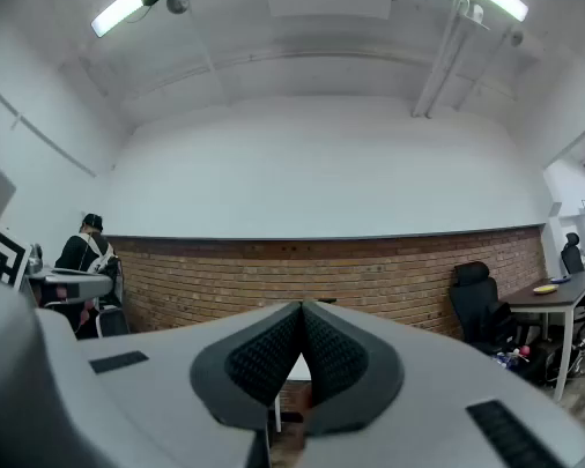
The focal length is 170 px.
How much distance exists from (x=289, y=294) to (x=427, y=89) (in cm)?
230.1

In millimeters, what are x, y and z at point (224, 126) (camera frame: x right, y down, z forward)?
(-733, -1120, 1606)

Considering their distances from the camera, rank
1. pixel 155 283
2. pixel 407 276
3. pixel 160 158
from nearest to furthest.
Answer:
pixel 407 276 < pixel 155 283 < pixel 160 158

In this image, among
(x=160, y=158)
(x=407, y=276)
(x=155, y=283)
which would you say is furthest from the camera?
(x=160, y=158)

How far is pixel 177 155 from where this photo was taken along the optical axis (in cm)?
156.8

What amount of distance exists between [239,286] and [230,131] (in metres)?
1.479

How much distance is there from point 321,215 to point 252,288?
74.2 cm

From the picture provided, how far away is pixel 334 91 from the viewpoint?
159.9cm

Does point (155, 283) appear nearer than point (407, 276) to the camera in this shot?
No

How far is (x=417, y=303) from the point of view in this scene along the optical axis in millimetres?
1115

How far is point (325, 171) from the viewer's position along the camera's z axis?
4.383 ft

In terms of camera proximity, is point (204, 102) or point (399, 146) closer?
point (399, 146)

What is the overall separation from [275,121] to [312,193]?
910mm

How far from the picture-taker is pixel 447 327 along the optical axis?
102.1cm

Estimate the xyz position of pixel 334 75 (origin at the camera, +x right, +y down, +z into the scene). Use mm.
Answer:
(430, -1683, 1413)

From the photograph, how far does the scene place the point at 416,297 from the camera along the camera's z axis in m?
1.129

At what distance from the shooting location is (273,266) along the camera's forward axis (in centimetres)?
131.3

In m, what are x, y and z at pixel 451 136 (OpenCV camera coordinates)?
(1.755, -1.047, 1.329)

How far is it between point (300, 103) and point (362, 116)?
0.685 metres

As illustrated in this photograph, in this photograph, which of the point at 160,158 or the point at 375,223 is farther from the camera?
the point at 160,158

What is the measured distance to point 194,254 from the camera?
55.27 inches

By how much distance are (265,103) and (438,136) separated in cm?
194.9

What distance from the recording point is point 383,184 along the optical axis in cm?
125.8
